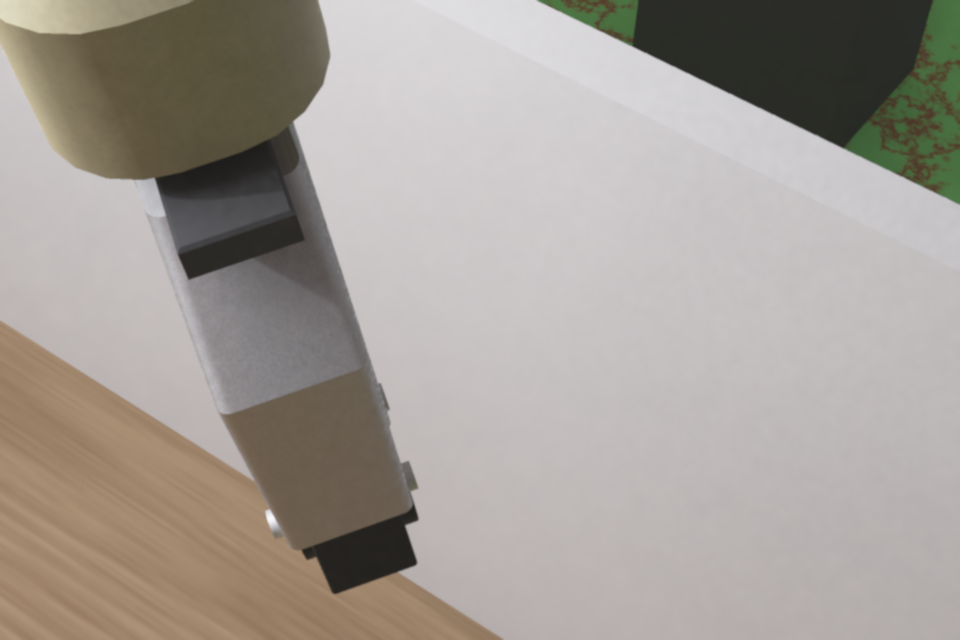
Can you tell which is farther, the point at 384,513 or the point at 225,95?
the point at 384,513

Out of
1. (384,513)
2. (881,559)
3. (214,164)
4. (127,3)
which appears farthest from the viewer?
(881,559)

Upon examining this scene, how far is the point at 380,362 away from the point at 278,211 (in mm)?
391

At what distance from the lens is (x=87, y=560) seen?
0.684 meters

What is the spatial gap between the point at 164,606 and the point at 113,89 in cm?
48.8

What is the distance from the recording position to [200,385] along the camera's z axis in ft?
2.268

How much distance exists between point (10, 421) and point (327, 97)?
0.809ft

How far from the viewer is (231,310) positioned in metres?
0.232

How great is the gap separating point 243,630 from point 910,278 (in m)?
0.307

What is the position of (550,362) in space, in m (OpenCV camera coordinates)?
(0.020, 0.012, 0.556)

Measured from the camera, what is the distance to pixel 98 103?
8.20 inches

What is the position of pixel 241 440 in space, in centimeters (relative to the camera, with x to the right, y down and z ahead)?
(-3.0, 1.5, 24.3)

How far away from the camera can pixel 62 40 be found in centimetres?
20.0

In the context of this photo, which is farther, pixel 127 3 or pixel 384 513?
pixel 384 513

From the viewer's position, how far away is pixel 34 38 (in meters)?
0.201

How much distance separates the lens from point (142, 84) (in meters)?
0.206

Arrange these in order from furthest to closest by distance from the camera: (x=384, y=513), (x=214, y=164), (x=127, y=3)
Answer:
(x=384, y=513)
(x=214, y=164)
(x=127, y=3)

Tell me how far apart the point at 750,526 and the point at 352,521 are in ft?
0.916

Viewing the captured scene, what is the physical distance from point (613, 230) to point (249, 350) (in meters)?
0.279

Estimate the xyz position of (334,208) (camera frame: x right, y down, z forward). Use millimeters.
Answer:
(-43, -33, 574)

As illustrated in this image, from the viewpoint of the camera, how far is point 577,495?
589 millimetres

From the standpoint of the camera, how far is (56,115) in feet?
0.699
